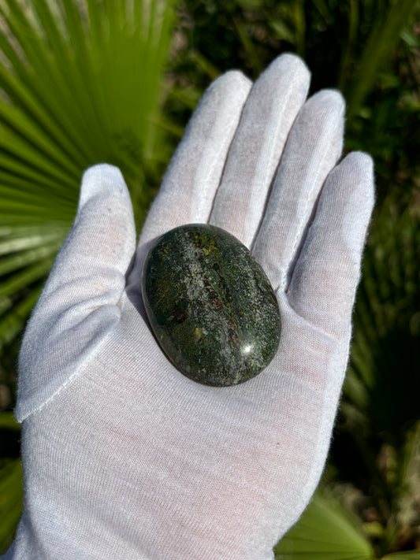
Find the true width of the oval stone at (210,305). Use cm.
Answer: Approx. 4.3cm
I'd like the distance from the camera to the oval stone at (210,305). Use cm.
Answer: Approx. 25.2cm
